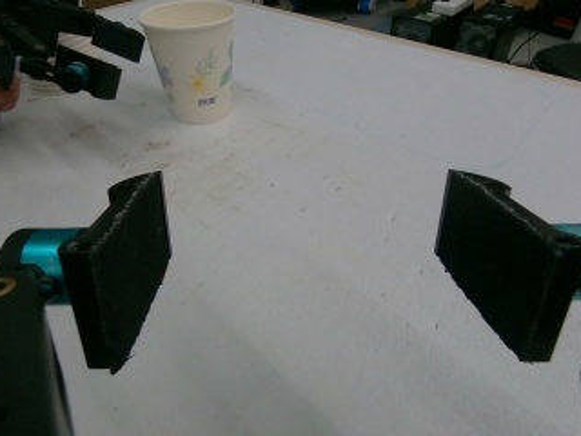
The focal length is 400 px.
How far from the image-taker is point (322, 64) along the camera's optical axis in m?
0.424

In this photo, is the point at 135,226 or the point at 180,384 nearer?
the point at 135,226

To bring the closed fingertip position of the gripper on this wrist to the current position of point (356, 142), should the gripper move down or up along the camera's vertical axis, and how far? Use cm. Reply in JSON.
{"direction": "up", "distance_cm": 6.5}

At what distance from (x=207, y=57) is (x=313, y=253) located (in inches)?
6.80

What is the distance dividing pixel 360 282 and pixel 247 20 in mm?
461

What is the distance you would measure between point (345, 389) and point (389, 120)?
0.236m

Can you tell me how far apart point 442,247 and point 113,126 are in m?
0.298

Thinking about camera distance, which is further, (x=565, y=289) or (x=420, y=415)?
(x=420, y=415)

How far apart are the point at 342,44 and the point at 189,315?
392 mm

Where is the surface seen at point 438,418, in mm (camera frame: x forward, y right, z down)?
(160, 59, 80)

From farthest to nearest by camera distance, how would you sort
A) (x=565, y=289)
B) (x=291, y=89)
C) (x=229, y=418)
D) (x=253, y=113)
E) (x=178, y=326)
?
1. (x=291, y=89)
2. (x=253, y=113)
3. (x=178, y=326)
4. (x=229, y=418)
5. (x=565, y=289)

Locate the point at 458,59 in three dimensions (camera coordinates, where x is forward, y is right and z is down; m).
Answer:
(0.436, 0.182, -0.173)

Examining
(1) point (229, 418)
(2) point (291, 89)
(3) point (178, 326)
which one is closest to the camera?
(1) point (229, 418)

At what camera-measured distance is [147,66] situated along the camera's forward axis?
42.2 cm

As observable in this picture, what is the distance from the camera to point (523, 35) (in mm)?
1996

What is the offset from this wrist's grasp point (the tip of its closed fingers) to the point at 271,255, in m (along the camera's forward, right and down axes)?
(0.109, -0.014, 0.014)

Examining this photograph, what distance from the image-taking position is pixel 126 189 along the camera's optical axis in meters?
0.095

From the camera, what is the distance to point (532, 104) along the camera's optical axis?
358 millimetres

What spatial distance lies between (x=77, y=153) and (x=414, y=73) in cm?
32.6

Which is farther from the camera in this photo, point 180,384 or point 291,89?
point 291,89

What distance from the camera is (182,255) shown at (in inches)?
8.67

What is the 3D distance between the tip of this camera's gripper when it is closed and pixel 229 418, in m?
0.091

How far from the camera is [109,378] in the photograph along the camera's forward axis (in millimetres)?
167

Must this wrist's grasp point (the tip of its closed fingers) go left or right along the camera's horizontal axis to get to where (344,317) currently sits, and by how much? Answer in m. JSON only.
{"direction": "right", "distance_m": 0.022}

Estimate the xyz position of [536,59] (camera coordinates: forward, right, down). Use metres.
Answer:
(1.022, 0.622, -0.403)

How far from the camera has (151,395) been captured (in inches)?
6.40

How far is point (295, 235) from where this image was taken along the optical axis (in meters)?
0.234
